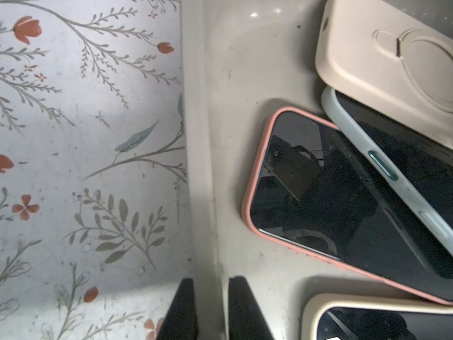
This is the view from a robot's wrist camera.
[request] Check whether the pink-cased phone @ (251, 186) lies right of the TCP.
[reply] yes
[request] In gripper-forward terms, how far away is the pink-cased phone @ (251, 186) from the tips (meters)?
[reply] Roughly 0.05m ahead of the tips.
